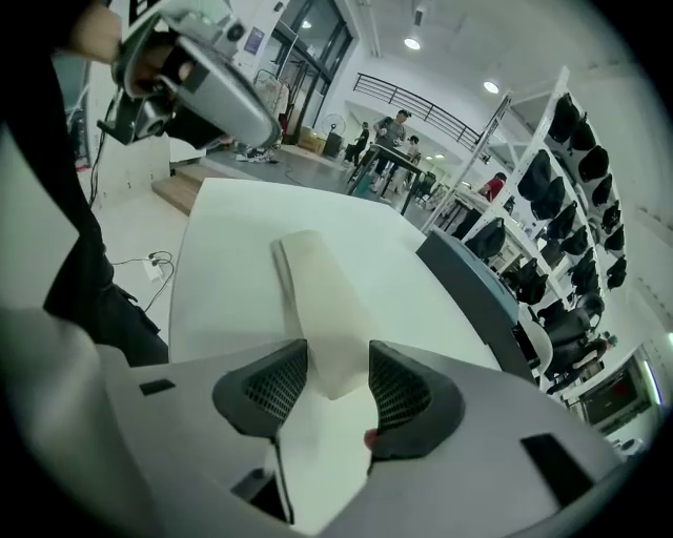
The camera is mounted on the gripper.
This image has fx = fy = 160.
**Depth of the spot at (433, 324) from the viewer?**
That's 0.207 m.

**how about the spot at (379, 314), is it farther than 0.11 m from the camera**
Yes

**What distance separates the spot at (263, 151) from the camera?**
Somewhere near 2.062 m.

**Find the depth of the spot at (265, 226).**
Looks like 0.227 m.

